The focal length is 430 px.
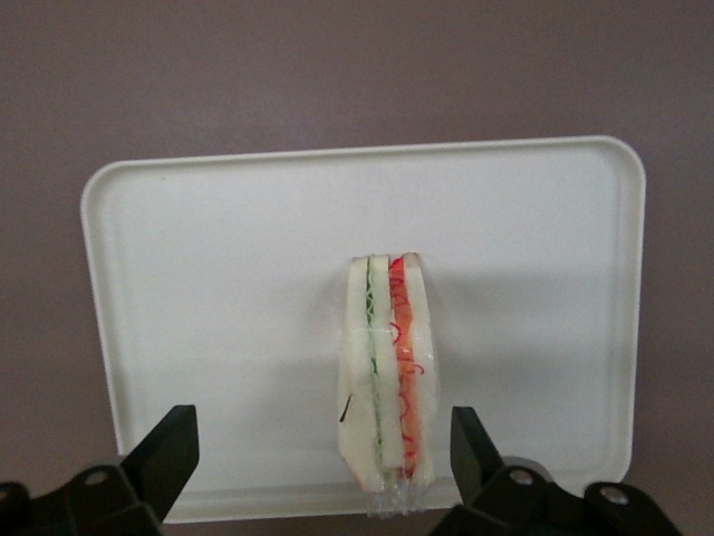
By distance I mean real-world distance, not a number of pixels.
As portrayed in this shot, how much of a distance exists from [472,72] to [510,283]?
0.146m

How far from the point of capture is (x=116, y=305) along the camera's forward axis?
0.307 m

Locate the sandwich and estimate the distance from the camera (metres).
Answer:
(388, 380), 0.244 metres

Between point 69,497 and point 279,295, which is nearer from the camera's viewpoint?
point 69,497

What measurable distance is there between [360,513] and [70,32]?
39.7 centimetres

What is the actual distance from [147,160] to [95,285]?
94 millimetres

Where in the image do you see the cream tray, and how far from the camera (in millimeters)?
[223,279], 305 millimeters

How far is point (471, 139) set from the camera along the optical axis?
0.294 m

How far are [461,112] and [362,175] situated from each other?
79mm

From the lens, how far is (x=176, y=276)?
305mm

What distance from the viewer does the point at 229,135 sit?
293 millimetres

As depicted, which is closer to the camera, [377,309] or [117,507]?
[117,507]

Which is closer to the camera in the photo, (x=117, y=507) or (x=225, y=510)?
(x=117, y=507)

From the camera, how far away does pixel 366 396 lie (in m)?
0.241

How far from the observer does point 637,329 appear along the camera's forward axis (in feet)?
1.019

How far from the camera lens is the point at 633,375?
0.315 metres

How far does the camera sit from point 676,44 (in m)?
0.285

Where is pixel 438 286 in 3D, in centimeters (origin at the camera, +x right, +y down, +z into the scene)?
(5.6, 0.9, 30.7)

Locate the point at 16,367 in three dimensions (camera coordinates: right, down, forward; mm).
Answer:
(-253, 69, 317)
